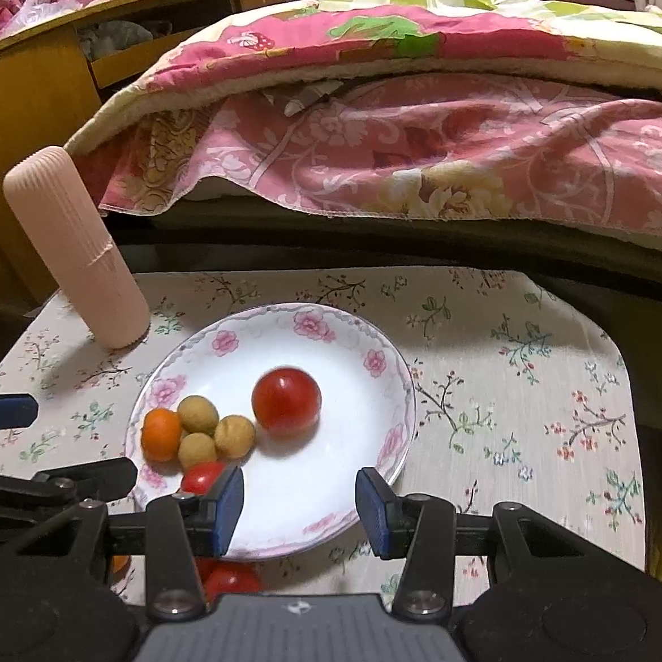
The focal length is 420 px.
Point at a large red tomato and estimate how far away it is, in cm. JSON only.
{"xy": [286, 400], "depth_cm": 24.1}
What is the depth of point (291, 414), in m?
0.241
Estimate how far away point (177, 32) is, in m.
0.813
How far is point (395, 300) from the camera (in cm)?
31.0
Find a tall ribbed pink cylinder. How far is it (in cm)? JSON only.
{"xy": [47, 196], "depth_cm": 24.0}
